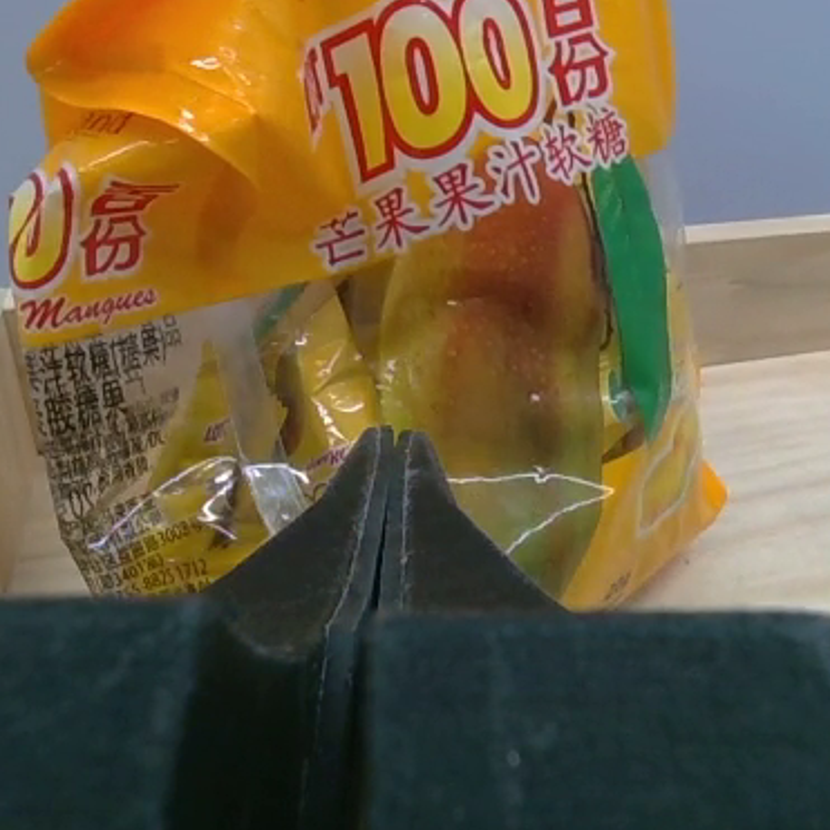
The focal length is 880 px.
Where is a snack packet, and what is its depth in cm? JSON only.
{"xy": [343, 193], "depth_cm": 15.3}
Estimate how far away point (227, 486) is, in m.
0.152
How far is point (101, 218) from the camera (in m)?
0.141
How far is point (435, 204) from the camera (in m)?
0.154
